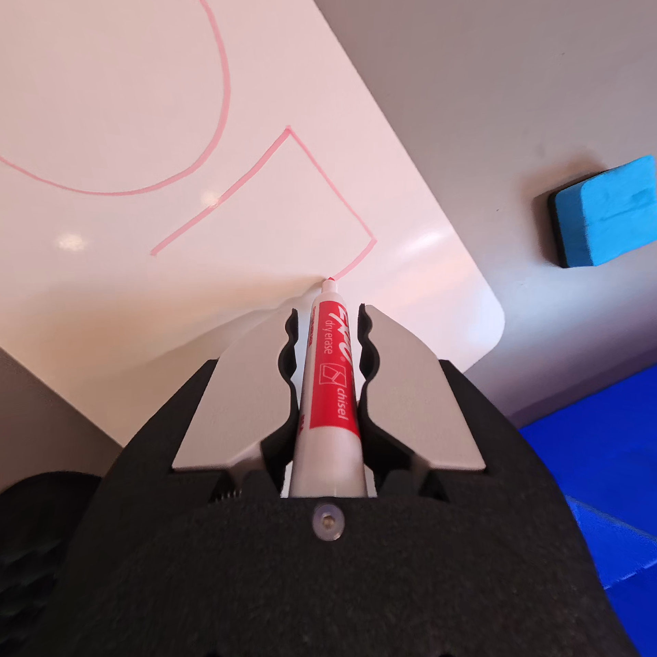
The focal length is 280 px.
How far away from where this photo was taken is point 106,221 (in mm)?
138

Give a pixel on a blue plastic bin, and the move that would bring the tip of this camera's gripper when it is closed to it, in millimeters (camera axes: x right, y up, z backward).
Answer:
(604, 480), offset (140, -85, 5)

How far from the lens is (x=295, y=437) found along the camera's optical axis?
77 mm

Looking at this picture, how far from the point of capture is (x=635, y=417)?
0.169 meters

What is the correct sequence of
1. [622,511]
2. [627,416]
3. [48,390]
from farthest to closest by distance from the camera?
[627,416]
[48,390]
[622,511]

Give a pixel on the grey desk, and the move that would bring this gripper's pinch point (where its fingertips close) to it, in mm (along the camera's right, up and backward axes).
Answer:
(498, 89), offset (96, 127, -12)

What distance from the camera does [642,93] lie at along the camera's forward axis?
0.169m

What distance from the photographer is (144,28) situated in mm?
127

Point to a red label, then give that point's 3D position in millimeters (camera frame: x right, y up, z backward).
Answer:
[332,376], at (1, -15, -85)

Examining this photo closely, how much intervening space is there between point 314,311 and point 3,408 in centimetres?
17.5

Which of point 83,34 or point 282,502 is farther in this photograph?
point 83,34

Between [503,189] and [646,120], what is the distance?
0.341 ft

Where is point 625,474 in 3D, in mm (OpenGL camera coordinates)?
(149, -73, -138)

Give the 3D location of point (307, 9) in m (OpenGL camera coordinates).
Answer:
(-0.011, 0.157, -0.135)

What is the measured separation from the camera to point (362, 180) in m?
0.153

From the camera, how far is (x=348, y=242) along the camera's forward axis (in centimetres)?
15.8

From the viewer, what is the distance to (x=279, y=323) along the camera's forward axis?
0.113m

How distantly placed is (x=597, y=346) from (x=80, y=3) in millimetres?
349

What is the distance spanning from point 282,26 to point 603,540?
41.9 centimetres
